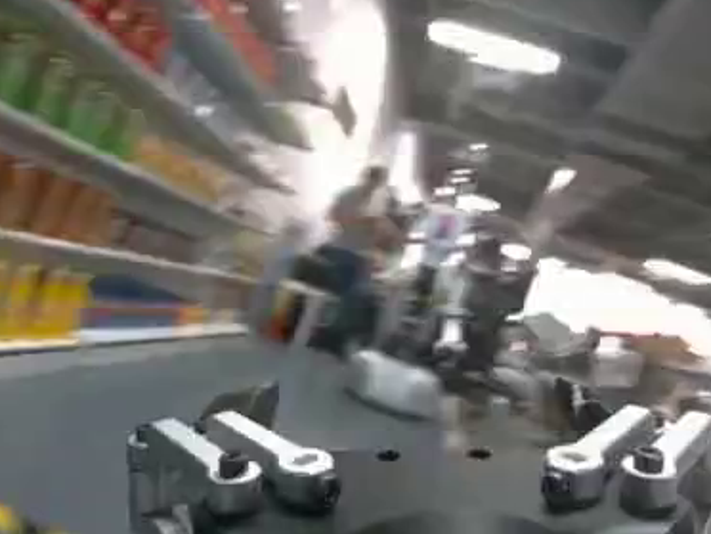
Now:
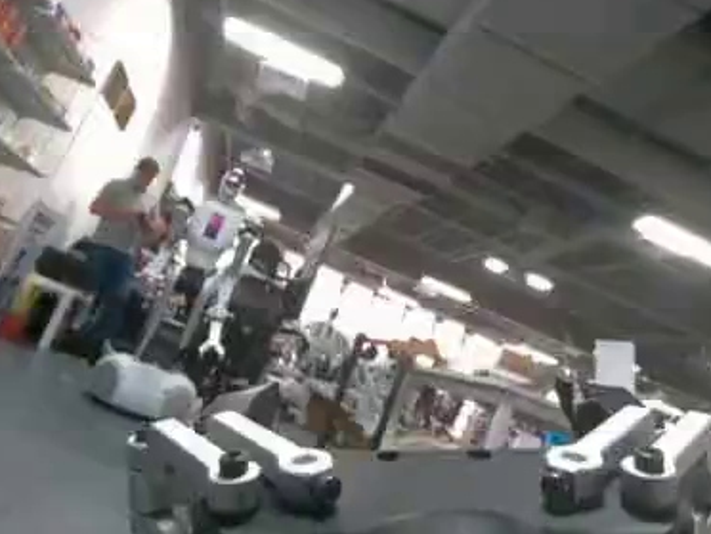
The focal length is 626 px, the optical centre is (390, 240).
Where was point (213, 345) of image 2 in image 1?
[450, 342]
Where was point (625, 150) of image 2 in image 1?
out of view
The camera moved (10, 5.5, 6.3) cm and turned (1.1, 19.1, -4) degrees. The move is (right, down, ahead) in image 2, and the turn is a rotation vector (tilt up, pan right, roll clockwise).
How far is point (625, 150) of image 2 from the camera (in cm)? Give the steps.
In image 1: out of view, so can't triangulate
Depth by eye ≈ 482.6 cm
